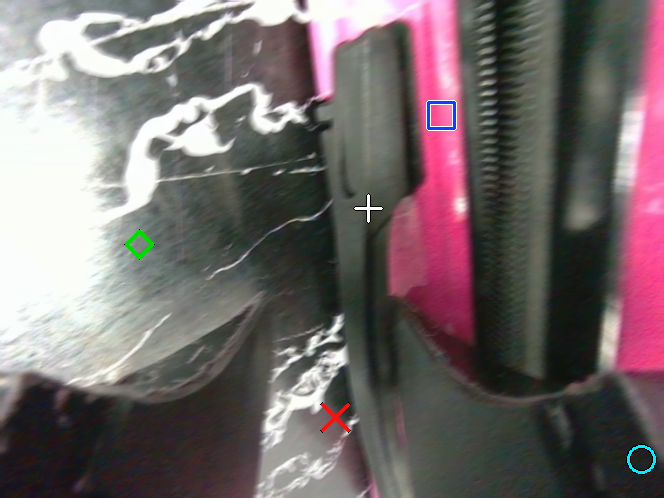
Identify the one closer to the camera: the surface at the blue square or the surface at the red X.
the surface at the blue square

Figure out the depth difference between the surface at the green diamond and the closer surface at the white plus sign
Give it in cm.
3.9 centimetres

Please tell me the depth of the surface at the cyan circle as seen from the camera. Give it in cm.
3.2 centimetres

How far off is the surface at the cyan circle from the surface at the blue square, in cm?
9.4 centimetres

